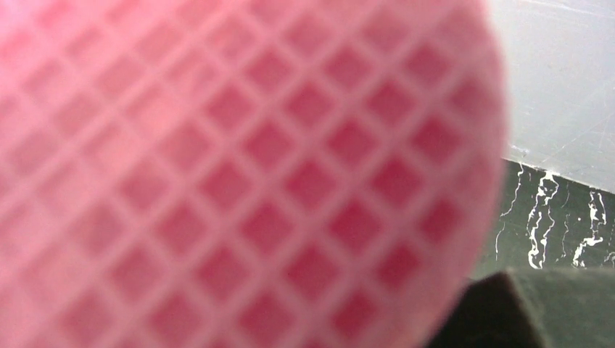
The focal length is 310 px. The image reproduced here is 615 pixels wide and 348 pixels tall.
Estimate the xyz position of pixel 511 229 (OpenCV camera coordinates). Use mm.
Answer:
(283, 71, 418)

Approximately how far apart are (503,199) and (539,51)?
0.685 feet

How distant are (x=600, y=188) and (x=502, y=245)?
0.532 ft

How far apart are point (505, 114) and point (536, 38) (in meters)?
0.112

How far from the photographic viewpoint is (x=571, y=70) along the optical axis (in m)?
0.303

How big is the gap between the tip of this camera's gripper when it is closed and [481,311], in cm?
12.0

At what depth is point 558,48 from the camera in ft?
0.956

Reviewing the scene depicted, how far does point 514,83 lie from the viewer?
0.342 meters

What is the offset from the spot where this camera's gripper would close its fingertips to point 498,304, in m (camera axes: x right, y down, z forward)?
(0.023, -0.005, -0.118)

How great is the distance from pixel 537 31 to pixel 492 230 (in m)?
0.250

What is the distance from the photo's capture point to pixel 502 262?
15.91 inches

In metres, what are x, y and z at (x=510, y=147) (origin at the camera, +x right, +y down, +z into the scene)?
(0.291, -0.041, 0.434)

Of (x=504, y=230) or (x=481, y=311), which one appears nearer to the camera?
(x=481, y=311)

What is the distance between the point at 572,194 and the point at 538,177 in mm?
46

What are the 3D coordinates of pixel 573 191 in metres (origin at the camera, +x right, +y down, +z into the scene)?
(0.375, 0.020, 0.427)

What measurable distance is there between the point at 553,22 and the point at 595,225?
0.293 meters

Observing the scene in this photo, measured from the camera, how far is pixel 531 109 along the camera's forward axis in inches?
14.31

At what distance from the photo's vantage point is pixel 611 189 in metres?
0.418

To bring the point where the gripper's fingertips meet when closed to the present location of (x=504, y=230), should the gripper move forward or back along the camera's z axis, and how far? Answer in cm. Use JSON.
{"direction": "forward", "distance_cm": 26.8}

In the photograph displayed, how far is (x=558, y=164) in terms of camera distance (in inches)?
16.59

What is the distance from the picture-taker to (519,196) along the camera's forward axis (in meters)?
0.432

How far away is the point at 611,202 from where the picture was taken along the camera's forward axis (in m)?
0.417

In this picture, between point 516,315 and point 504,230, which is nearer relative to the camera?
point 516,315
